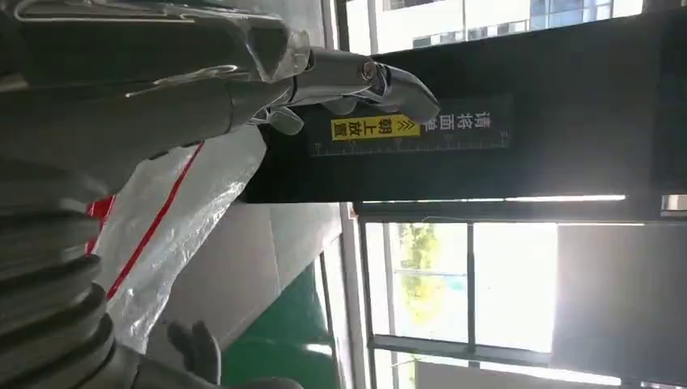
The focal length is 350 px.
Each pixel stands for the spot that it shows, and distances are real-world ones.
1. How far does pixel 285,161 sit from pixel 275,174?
It's about 0.019 m.
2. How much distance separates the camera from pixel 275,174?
Approximately 0.367 m.
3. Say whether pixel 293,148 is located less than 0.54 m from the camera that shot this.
yes
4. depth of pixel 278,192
Around 0.370 m.
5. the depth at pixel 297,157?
Roughly 0.357 m.
